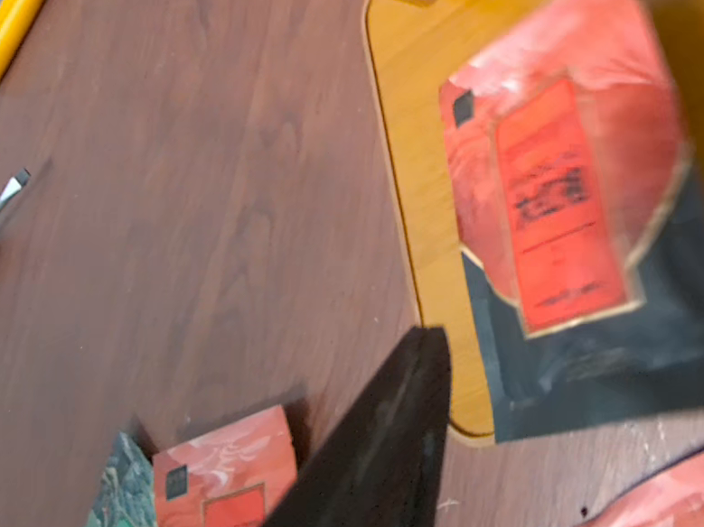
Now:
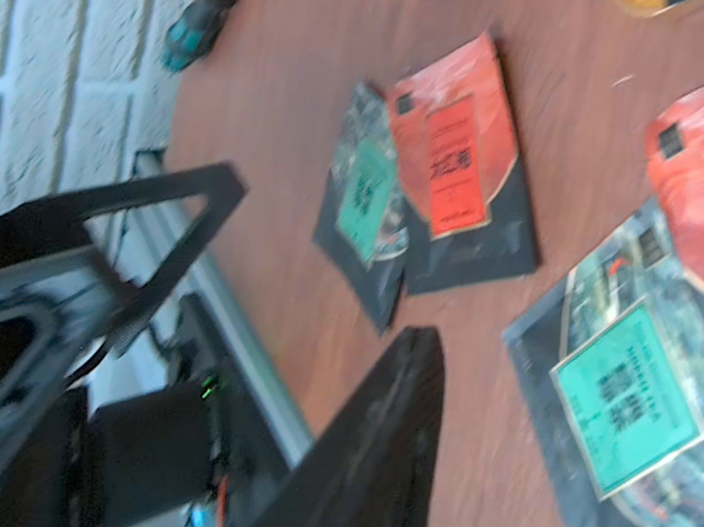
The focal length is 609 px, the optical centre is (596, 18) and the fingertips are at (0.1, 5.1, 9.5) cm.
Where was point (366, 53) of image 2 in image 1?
[139, 381]
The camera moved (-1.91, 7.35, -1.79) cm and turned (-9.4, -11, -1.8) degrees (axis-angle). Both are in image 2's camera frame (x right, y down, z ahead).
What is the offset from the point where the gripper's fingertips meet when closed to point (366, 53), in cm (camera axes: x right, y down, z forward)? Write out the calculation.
Same point in image 1: (139, 381)
Lens distortion: small, but non-square pixels can throw off triangulation
Estimated depth: about 32.2 cm
Right of the camera = (x - centre x) * depth / focal length = (366 - 596) * 32.2 / 609 = -12.2 cm
Down from the camera = (y - centre y) * depth / focal length = (53 - 18) * 32.2 / 609 = 1.9 cm
From the fingertips = (right, down, depth) - fingertips = (-12.2, 1.9, 32.2) - (0.1, 5.1, 9.5) = (-12.3, -3.2, 22.7) cm
If I closed now, would that point be between the fingertips? no
